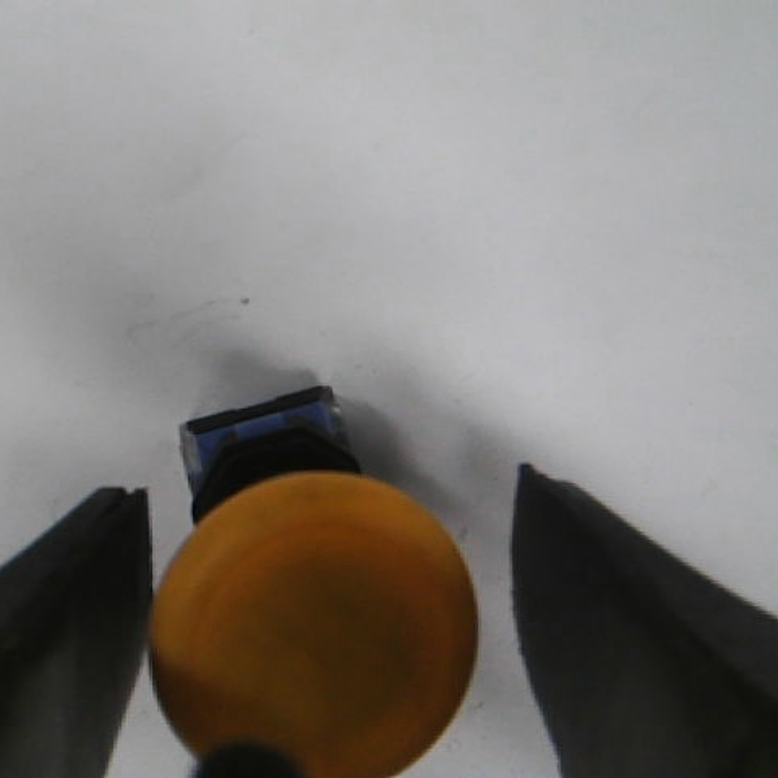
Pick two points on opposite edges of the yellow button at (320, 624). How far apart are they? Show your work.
True size ≈ 3.8 cm
Opposite edges: (151, 624), (475, 624)
Size in pixels = 475 − 151 = 324 px
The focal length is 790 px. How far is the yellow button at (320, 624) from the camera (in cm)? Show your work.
Distance = focal length × true size / size in pixels = 790 × 3.8 / 324 = 9.3 cm
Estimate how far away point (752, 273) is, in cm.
17.6
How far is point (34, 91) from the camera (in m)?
0.153
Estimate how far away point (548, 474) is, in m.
0.173
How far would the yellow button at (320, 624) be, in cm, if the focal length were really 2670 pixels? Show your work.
Distance = focal length × true size / size in pixels = 2670 × 3.8 / 324 = 31.3 cm
